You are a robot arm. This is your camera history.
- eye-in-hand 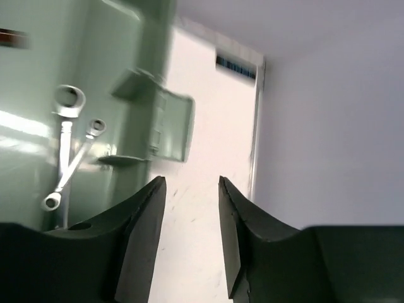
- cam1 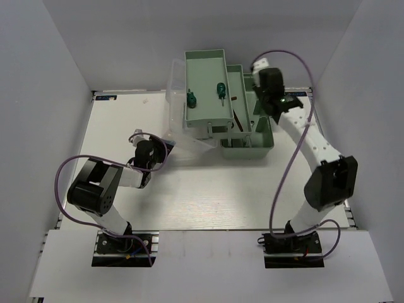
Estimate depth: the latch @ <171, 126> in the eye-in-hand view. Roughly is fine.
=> 327 millimetres.
